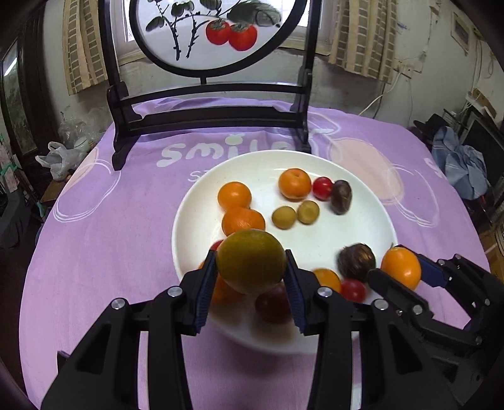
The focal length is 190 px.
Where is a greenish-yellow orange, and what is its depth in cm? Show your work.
Pixel: (250, 265)
Edge pixels: (218, 268), (285, 256)
Size in pixels = √((285 - 218)² + (268 - 256)²) = 68 px
True size ≈ 3.7 cm
Depth = focal length × true size / size in pixels = 190 × 3.7 / 68 = 10.3 cm
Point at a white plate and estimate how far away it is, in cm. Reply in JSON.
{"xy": [377, 221], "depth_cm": 21.0}
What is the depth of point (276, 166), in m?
0.272
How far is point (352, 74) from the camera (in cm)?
70.3
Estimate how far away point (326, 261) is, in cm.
19.7
